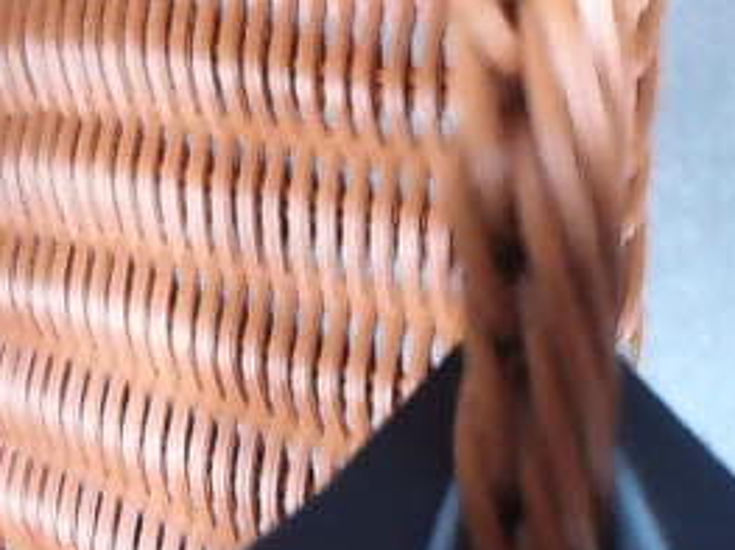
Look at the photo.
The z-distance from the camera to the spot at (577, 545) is 0.101 metres.
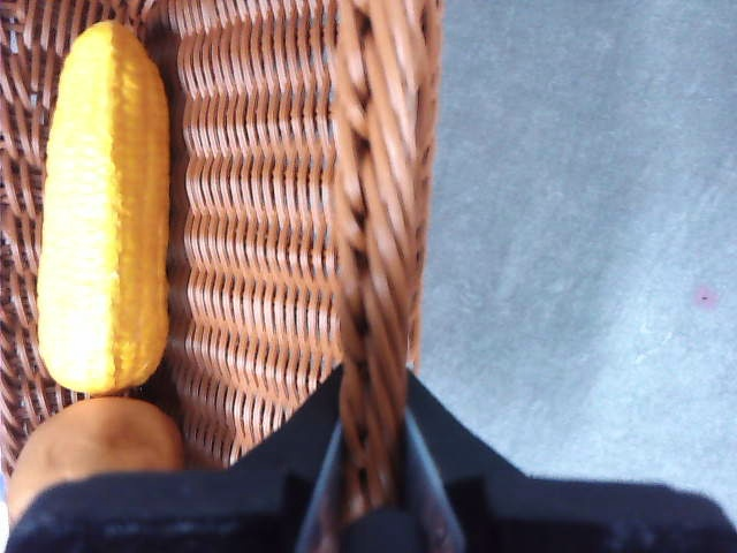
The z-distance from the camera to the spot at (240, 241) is 0.195 metres.
